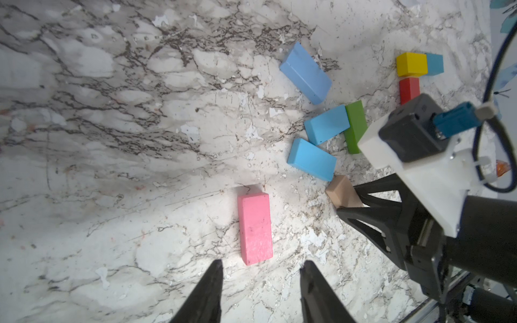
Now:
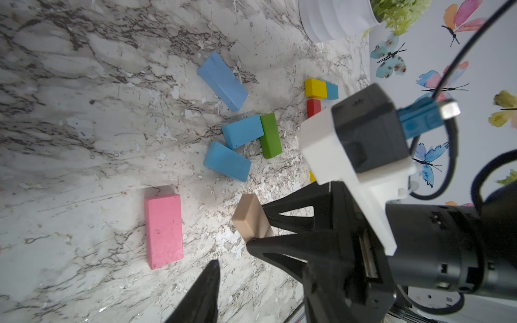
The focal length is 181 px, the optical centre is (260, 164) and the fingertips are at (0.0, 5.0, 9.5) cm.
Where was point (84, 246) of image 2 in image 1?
[195, 237]
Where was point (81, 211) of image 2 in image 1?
[192, 206]
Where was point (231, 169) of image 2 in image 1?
[315, 167]
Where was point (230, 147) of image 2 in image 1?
[314, 143]
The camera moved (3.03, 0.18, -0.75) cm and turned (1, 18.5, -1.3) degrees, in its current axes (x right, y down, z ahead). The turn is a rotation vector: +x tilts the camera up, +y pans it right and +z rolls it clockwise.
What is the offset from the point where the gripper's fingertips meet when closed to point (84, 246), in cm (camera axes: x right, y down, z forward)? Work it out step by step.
In image 1: (195, 237)
Lens distortion: small
Corrected for the turn = (195, 237) rotated by (-1, -18.5, 1.3) degrees = (114, 253)
Parallax in x = 114 - 84 = 30 px
Pixels from centre = 114 - 260 = -146 px
Depth = (focal length * move right - pixels from centre * move ahead) / parallax = (181 * 3.03 - (-146) * (-0.75)) / 30 = (548.43 - 109.5) / 30 = 438.93 / 30 = 14.6 cm
Right of the camera: about -14.3 cm
Down from the camera: about 6.2 cm
From the fingertips = (right, down, depth) - fingertips = (-14.3, 6.2, 14.6) - (0.0, 5.0, 9.5) = (-14.3, 1.2, 5.1) cm
Between the fingers? no
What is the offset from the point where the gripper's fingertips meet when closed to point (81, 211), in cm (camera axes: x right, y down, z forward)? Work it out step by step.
In image 1: (192, 206)
Lens distortion: small
Corrected for the turn = (192, 206) rotated by (-1, -18.5, 1.3) degrees = (111, 216)
Parallax in x = 111 - 81 = 30 px
Pixels from centre = 111 - 260 = -149 px
Depth = (focal length * move right - pixels from centre * move ahead) / parallax = (181 * 3.03 - (-149) * (-0.75)) / 30 = (548.43 - 111.75) / 30 = 436.68 / 30 = 14.6 cm
Right of the camera: about -14.5 cm
Down from the camera: about 3.5 cm
From the fingertips = (right, down, depth) - fingertips = (-14.5, 3.5, 14.6) - (0.0, 5.0, 9.5) = (-14.5, -1.5, 5.1) cm
Between the fingers? no
